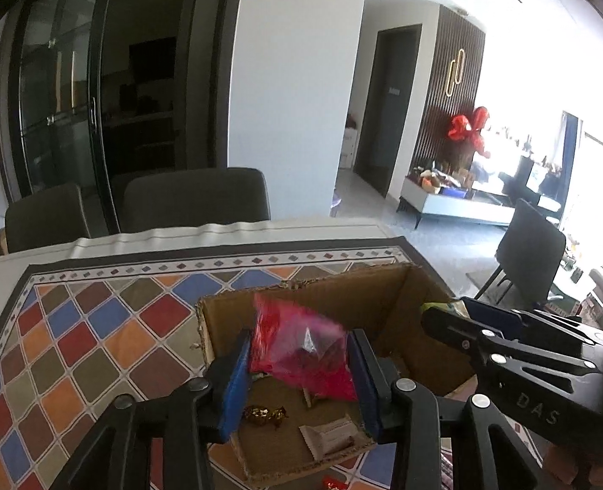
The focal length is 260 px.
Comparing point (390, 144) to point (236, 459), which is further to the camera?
point (390, 144)

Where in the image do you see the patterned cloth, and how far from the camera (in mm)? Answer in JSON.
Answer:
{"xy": [93, 321], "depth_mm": 312}

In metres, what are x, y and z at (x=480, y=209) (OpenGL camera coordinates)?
(1.958, 0.441, -2.358)

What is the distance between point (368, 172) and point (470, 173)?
1445 millimetres

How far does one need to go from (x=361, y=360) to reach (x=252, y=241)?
477mm

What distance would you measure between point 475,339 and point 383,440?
72mm

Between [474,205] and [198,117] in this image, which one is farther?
[474,205]

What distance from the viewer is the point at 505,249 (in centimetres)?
111.4

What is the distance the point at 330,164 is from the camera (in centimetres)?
138.8

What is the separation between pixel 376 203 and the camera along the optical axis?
270.3 centimetres

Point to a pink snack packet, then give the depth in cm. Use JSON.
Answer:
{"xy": [305, 354], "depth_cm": 10.4}

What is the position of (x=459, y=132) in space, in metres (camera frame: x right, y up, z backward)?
(1.529, 1.137, -2.034)

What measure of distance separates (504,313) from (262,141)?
4.169 feet

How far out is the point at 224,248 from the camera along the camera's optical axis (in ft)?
1.691

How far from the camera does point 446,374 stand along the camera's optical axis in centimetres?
22.8

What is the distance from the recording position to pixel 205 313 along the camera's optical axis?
19.9cm

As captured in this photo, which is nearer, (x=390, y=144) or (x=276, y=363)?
(x=276, y=363)

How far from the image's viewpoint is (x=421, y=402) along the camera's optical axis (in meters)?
0.058

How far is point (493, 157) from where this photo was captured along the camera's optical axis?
2.370m
